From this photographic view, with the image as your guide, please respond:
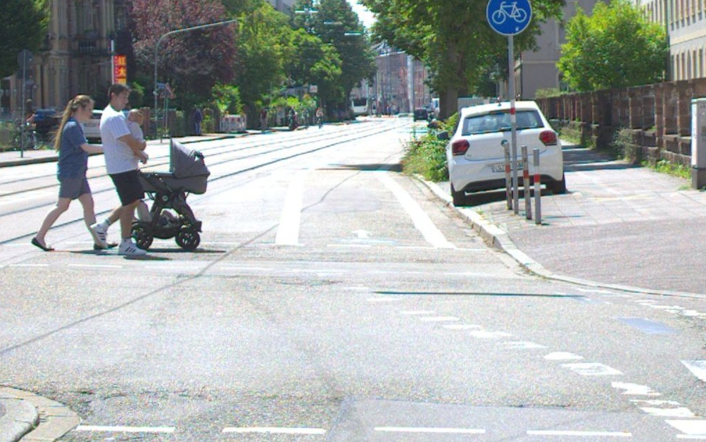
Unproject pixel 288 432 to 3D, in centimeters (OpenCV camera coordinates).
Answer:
(-30, 98, 1130)

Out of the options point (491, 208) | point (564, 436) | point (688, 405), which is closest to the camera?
point (564, 436)

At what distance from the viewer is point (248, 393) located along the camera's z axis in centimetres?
1263

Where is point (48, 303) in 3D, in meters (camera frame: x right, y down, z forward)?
(-2.31, 0.62, 18.49)

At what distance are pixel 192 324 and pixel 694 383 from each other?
187 inches

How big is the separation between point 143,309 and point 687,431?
7265 millimetres

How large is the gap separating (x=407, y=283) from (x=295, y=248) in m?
4.92

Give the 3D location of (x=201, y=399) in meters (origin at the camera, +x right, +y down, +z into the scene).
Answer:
(-0.76, 0.89, 12.21)

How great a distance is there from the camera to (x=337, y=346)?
15.0 metres

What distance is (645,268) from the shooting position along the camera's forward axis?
73.9ft

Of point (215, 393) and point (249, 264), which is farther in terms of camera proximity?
point (249, 264)

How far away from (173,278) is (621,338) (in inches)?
254

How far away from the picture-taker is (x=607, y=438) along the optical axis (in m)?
11.2

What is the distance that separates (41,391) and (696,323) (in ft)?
19.5

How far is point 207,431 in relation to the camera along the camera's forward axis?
37.0 feet

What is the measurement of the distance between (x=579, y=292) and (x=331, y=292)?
6.88 ft

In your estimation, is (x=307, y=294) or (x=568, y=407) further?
(x=307, y=294)

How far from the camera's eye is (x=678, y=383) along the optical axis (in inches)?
521

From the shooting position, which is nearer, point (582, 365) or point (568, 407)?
point (568, 407)

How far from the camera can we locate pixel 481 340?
50.6ft

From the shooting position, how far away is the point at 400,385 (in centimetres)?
1308

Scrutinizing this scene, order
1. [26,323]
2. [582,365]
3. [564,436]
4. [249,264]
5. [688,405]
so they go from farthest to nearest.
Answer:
[249,264], [26,323], [582,365], [688,405], [564,436]

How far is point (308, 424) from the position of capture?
11.7 meters
